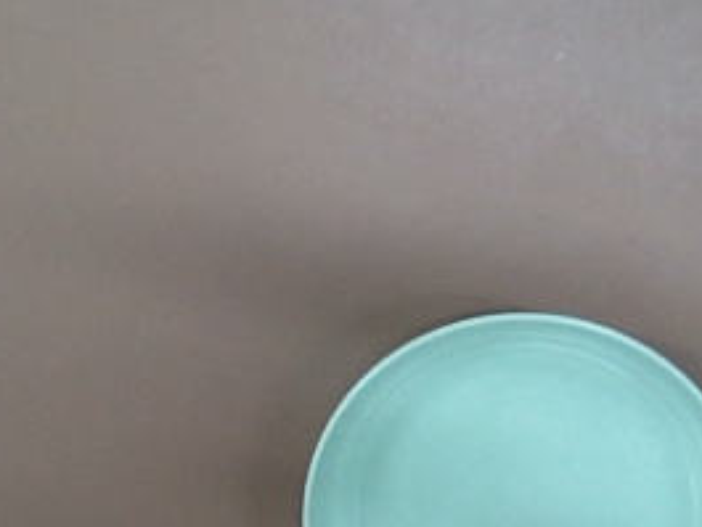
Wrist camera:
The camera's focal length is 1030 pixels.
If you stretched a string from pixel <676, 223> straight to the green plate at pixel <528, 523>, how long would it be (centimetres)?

approx 15.0 cm

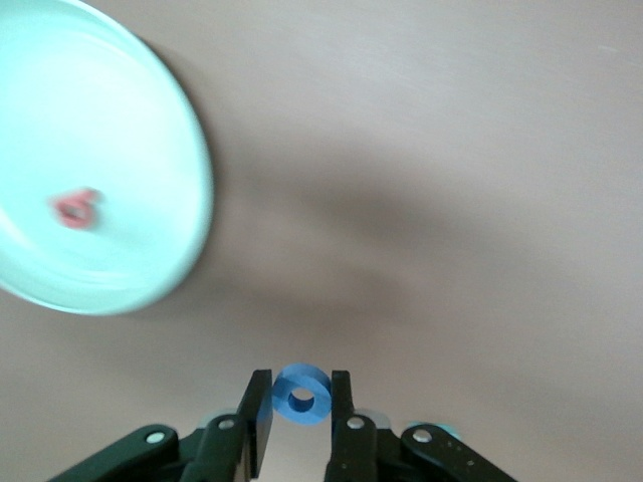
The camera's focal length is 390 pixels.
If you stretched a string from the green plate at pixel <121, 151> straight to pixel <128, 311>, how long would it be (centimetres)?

approx 12.3 cm

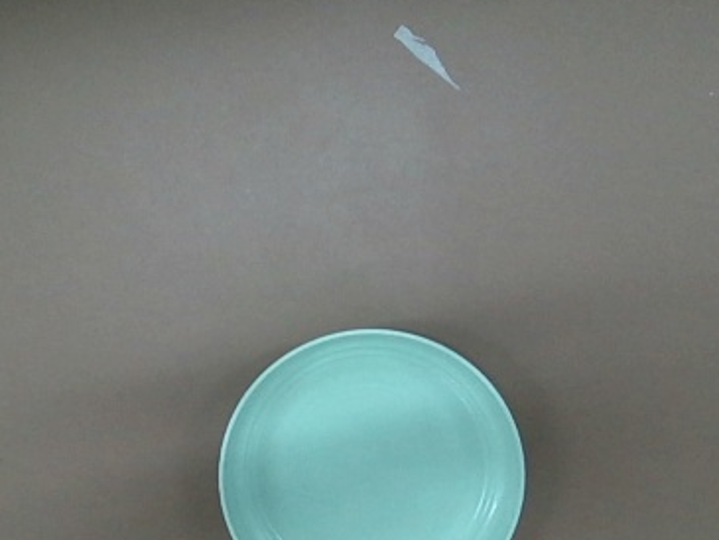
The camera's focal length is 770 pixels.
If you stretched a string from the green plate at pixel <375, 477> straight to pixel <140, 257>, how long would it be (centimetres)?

approx 21.6 cm

